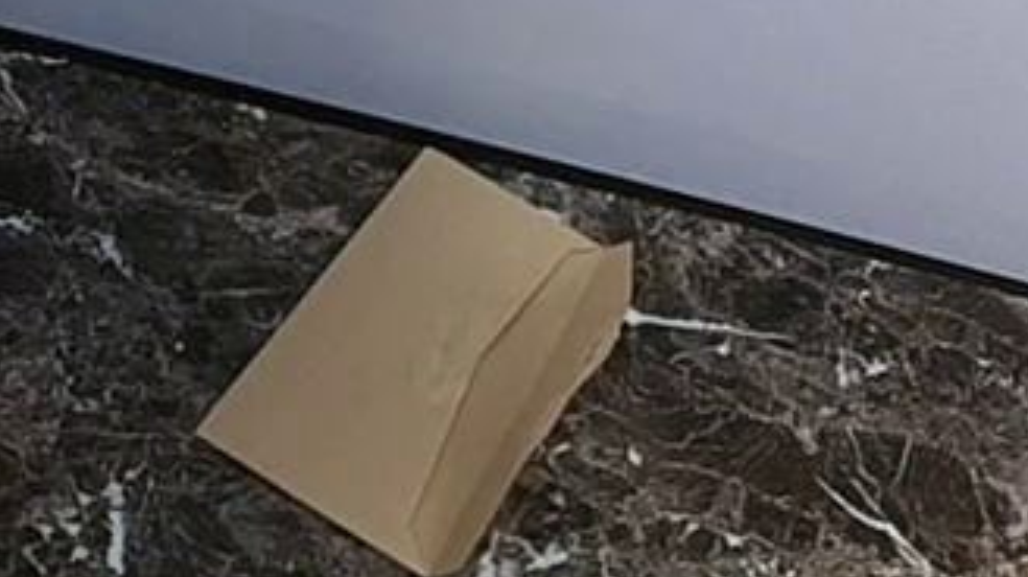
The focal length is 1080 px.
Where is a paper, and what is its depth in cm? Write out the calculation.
Pixel: (437, 349)
Edge pixels: (321, 278), (546, 431)
Size in pixels = √((546 − 321)² + (431 − 278)²) = 272 px
True size ≈ 12.4 cm
Distance = focal length × true size / size in pixels = 1080 × 12.4 / 272 = 49.2 cm
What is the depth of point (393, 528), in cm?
41.2
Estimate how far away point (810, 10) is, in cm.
53.9
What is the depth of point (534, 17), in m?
0.56
